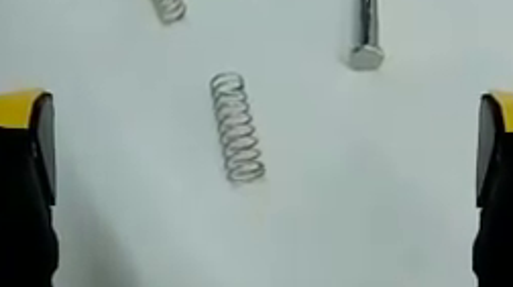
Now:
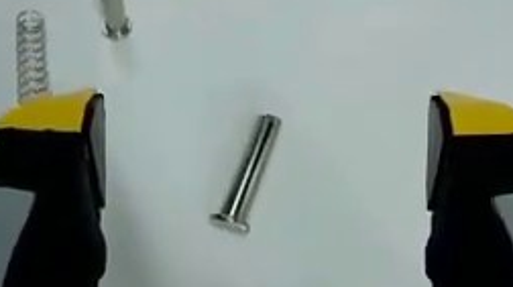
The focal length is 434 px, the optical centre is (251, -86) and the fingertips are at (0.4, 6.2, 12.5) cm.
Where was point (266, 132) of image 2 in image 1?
out of view
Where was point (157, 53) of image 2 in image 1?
out of view
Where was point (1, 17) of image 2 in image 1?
out of view
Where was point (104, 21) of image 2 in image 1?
out of view
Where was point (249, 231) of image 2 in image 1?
[382, 61]
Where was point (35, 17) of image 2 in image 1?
out of view
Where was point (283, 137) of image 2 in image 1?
out of view
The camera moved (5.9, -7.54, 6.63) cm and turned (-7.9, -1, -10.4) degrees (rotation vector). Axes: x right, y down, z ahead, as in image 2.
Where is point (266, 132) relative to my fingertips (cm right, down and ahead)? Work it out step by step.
In image 1: out of view, so can't triangulate
Estimated depth ≈ 18.9 cm
Right of the camera ≈ 0.7 cm
Down from the camera ≈ 10.4 cm
Offset = (right, down, depth) - fingertips = (0.7, 10.4, 18.9) - (0.4, 6.2, 12.5) = (0.3, 4.2, 6.4) cm
Would closing now pinch that exact spot? no
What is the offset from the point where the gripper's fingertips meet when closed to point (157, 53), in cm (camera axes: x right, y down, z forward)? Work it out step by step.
In image 1: out of view, so can't triangulate
Estimated depth ≈ 21.7 cm
Right of the camera ≈ -4.9 cm
Down from the camera ≈ 7.4 cm
Offset = (right, down, depth) - fingertips = (-4.9, 7.4, 21.7) - (0.4, 6.2, 12.5) = (-5.3, 1.2, 9.2) cm
Would closing now pinch that exact spot? no
